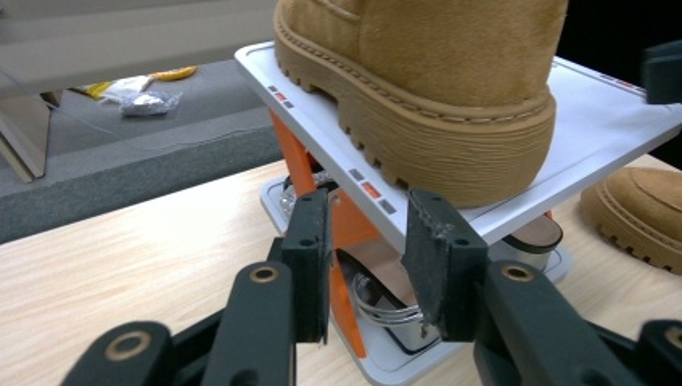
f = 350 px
Along the viewing direction, how far away is the spot at (385, 259)? Reply in plain English. 28.2 cm.
When you look at this picture and think about how far things are from the camera, which would you say is nearer, the spot at (293, 330) or the spot at (365, 312)? Reply in plain English. The spot at (293, 330), by the look of it.
Which one is closer up, the spot at (143, 221) or the spot at (145, 150)? Reply in plain English. The spot at (143, 221) is closer.
